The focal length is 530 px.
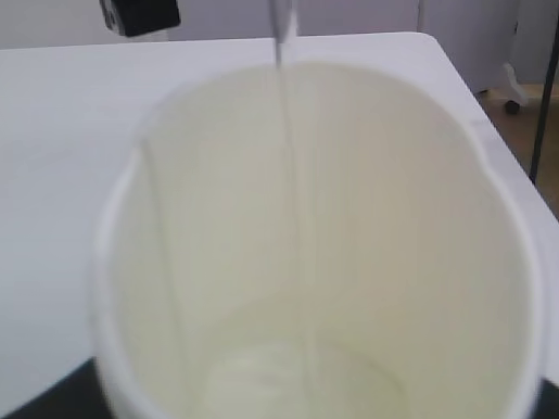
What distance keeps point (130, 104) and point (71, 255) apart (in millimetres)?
194

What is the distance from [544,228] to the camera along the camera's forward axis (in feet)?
0.988

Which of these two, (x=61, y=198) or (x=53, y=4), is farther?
(x=53, y=4)

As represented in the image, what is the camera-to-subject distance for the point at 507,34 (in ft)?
5.603

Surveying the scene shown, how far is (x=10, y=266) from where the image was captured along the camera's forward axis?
304mm

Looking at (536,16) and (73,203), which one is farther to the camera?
(536,16)

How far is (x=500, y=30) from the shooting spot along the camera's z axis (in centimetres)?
168.8

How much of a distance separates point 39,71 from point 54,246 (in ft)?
0.965

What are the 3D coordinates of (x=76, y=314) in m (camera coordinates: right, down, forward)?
(-0.101, 0.052, 0.272)

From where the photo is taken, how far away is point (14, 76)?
20.88 inches

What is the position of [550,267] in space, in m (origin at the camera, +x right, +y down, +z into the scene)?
(0.141, 0.030, 0.278)

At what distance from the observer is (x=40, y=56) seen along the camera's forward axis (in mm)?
570

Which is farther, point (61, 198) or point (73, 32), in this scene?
point (73, 32)

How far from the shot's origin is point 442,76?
18.37 inches

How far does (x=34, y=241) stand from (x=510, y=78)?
1.804m

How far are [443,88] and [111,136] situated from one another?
0.909ft

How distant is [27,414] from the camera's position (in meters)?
0.074

